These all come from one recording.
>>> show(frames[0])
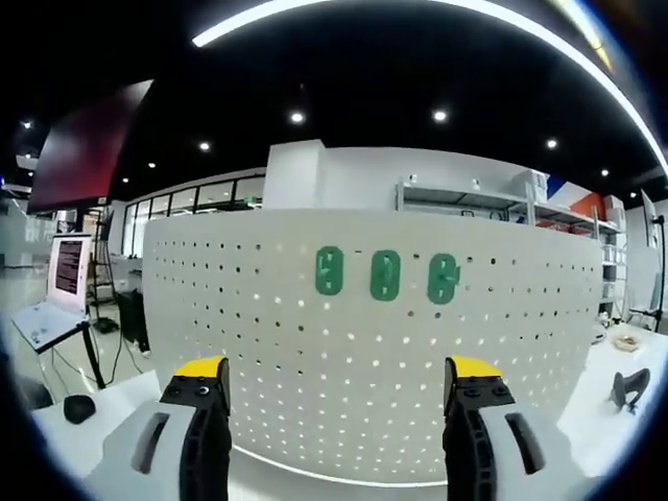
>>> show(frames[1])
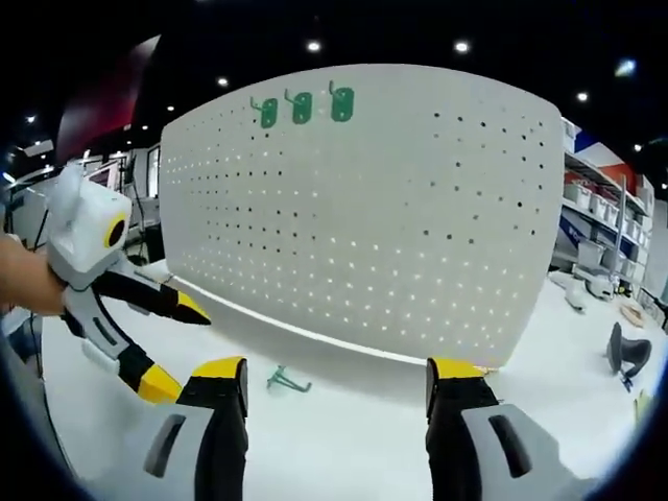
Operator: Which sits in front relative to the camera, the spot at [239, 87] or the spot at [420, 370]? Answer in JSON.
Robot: {"answer": "spot at [420, 370]"}
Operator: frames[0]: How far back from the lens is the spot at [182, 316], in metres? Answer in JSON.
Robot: {"answer_m": 0.249}
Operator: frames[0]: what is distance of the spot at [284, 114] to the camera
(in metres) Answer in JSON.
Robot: {"answer_m": 2.411}
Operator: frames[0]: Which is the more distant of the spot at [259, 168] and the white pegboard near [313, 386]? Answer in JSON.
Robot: {"answer": "spot at [259, 168]"}
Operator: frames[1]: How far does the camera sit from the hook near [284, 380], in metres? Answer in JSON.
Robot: {"answer_m": 0.223}
